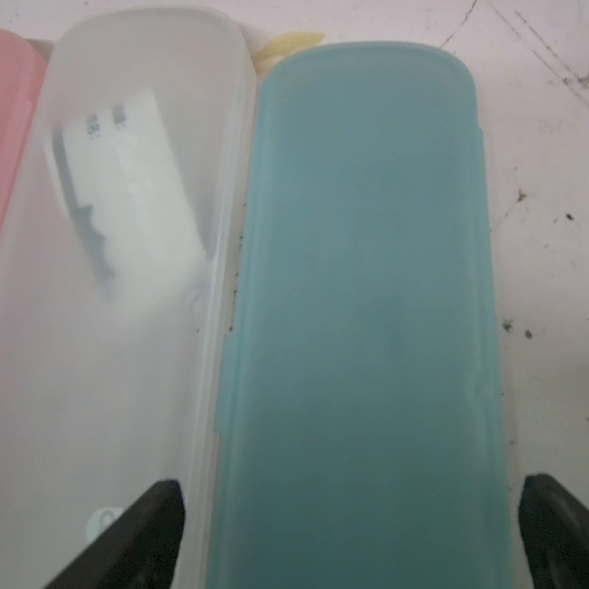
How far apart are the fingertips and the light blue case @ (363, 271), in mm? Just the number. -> 56
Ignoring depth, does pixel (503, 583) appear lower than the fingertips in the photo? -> yes
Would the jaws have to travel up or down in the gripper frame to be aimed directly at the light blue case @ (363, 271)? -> up
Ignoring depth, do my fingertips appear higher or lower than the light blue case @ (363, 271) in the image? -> lower
